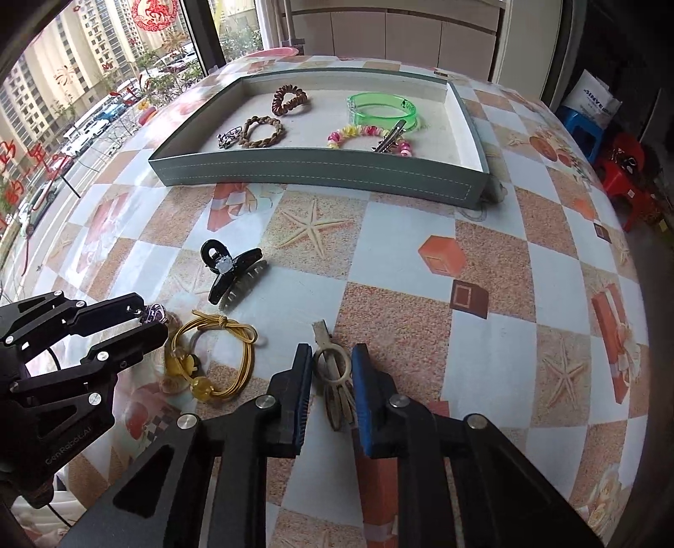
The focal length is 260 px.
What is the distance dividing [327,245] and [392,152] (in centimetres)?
10.4

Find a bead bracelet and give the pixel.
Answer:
[362, 130]

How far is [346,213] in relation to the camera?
17.3 cm

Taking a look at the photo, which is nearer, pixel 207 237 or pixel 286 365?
pixel 286 365

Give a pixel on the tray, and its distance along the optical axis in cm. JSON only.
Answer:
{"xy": [316, 170], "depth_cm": 17.2}

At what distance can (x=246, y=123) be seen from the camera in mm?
225

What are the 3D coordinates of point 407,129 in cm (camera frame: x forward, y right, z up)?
(21.0, 7.5, 15.4)

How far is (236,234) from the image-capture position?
0.173 m

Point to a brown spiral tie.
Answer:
(290, 97)

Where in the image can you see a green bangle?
(381, 107)

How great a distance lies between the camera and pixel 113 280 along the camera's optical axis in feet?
0.552

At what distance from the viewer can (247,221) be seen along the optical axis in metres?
0.178

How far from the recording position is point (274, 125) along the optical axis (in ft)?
0.741

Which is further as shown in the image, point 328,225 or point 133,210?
point 133,210

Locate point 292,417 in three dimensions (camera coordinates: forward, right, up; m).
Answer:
(0.074, -0.012, -0.041)

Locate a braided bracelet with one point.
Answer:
[261, 131]

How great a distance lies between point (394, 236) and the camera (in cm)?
16.2

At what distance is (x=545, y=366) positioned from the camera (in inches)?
4.49

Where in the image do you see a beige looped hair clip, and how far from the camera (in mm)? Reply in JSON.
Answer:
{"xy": [332, 371], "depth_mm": 126}

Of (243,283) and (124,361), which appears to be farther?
(243,283)

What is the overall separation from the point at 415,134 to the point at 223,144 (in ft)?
0.629

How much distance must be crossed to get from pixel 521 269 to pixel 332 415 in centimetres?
15.5

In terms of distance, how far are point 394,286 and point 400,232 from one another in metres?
0.040
